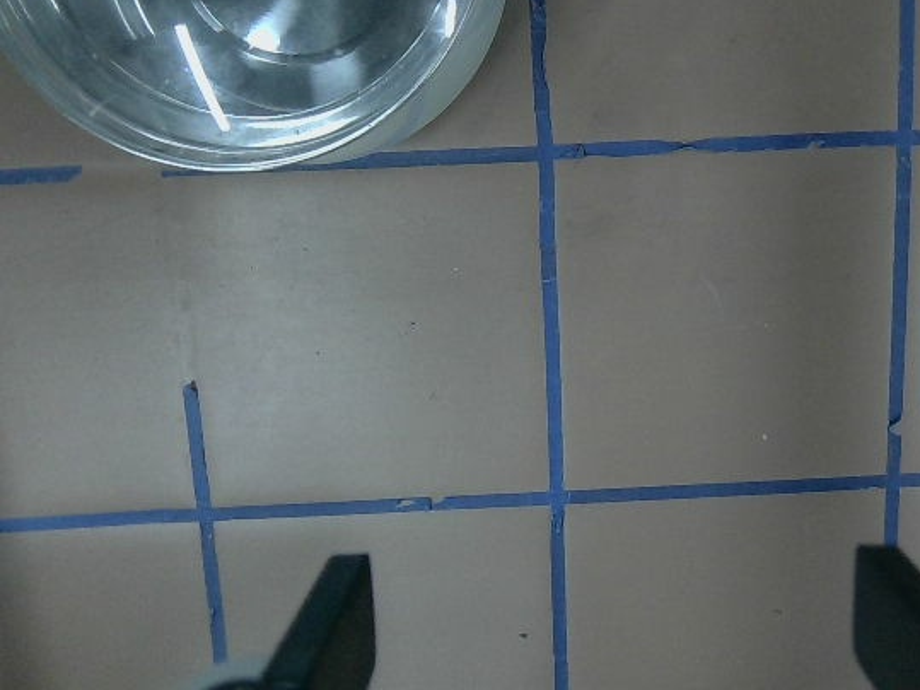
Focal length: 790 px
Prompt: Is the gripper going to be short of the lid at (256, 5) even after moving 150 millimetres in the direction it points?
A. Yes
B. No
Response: A

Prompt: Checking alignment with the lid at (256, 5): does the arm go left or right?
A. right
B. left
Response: B

